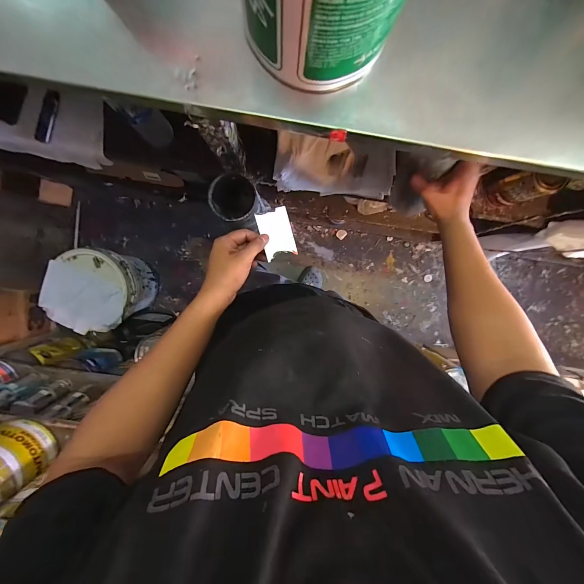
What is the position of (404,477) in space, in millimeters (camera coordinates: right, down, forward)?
(69, 114, 176)

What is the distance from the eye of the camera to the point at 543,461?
0.599 ft

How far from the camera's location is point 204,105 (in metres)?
0.323

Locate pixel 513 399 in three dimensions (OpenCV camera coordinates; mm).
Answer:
(211, 103, 273)

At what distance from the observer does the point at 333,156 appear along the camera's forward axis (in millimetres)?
628

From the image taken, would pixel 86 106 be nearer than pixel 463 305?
No

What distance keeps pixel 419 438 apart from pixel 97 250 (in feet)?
3.770

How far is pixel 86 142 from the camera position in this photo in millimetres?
618

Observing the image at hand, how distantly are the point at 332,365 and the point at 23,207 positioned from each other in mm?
1536

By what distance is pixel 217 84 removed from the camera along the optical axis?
0.331 metres

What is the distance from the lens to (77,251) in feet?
3.333

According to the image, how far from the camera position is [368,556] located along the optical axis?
144 mm

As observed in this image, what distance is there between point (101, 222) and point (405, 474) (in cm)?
150.2

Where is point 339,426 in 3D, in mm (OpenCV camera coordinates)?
(38, 107, 229)

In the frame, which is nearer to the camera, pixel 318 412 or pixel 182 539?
pixel 182 539

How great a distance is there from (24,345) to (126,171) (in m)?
0.755

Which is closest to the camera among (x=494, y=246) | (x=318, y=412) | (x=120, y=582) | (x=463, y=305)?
(x=120, y=582)

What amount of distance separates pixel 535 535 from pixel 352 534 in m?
0.091

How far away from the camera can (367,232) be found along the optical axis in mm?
1303

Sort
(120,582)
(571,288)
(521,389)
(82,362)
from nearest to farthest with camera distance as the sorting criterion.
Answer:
(120,582) → (521,389) → (82,362) → (571,288)

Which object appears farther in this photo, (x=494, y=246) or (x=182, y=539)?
(x=494, y=246)

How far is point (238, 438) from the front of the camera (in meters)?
0.200

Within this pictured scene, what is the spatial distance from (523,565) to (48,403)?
102.2 centimetres
